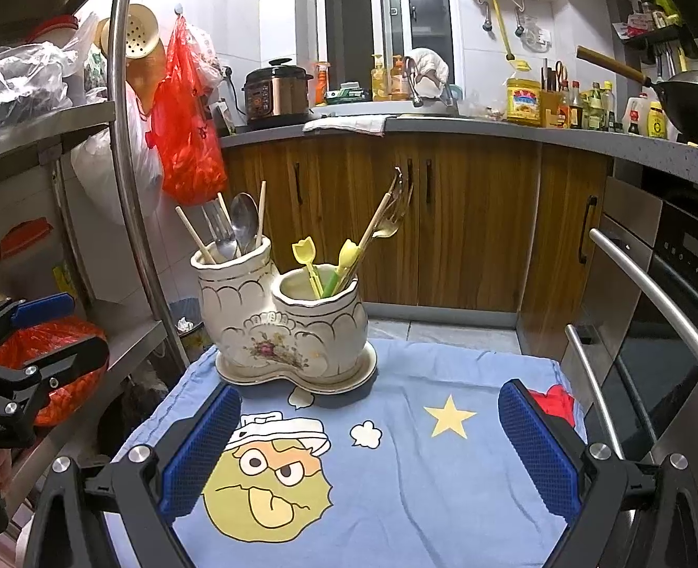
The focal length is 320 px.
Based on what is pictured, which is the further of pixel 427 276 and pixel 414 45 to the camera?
pixel 414 45

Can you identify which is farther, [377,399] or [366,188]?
[366,188]

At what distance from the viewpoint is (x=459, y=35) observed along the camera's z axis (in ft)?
3.937

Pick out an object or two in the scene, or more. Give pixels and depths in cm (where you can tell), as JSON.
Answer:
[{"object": "fork", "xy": [219, 226], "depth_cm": 32.5}, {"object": "blue cartoon cloth", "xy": [423, 530], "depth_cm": 18.5}, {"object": "steel rack", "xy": [57, 126]}, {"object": "oven", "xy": [684, 320]}, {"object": "cooker", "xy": [276, 92], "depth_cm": 108.8}]

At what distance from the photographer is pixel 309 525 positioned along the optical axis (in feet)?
0.646

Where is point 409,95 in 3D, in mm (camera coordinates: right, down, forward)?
(289, -948, 1390)

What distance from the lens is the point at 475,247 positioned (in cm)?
107.1

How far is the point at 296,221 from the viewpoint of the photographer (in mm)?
1211

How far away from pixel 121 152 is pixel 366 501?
2.024 feet

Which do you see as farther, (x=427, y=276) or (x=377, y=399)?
(x=427, y=276)

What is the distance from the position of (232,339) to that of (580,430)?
0.360 meters

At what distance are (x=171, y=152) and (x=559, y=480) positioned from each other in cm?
106.0

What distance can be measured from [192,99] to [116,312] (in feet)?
2.201

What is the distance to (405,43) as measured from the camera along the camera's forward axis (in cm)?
134.2

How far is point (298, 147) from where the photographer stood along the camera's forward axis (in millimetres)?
1070

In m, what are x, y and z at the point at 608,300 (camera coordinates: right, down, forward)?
(0.470, 0.026, 0.444)

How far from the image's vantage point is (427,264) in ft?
3.784

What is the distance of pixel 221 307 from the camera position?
284 millimetres
